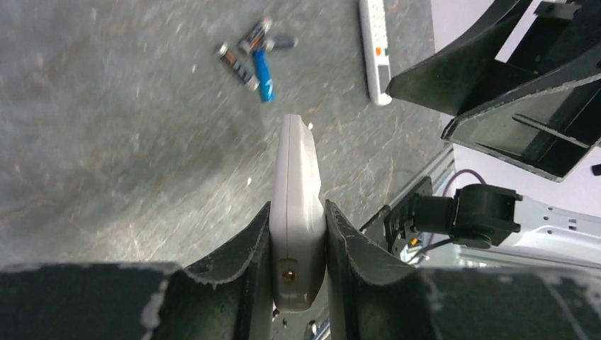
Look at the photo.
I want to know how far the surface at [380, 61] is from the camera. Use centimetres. 39.7 centimetres.
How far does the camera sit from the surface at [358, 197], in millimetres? 399 millimetres.
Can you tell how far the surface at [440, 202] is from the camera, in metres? 0.487 metres.
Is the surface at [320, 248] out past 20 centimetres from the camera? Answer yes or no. No.
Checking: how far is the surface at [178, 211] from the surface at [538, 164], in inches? 9.1 inches.
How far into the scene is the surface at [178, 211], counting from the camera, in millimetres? 209 millimetres.
